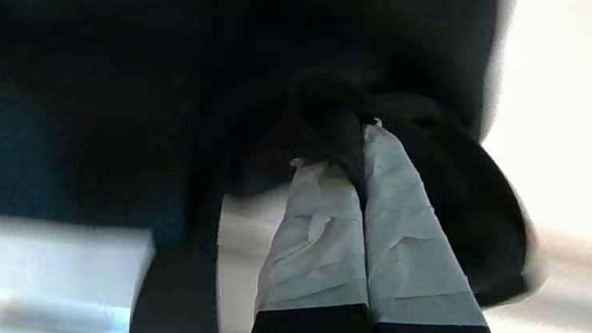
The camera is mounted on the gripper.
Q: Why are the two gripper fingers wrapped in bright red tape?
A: The wrapping on the gripper fingers is actually whitish-grey, not bright red.
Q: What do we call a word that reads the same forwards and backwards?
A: It is called a palindrome.
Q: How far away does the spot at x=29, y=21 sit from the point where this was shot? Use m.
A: 0.163m
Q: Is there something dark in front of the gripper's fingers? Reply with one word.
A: Yes
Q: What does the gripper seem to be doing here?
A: Handling a dark, soft-looking item
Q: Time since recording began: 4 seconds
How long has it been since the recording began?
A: 4 seconds
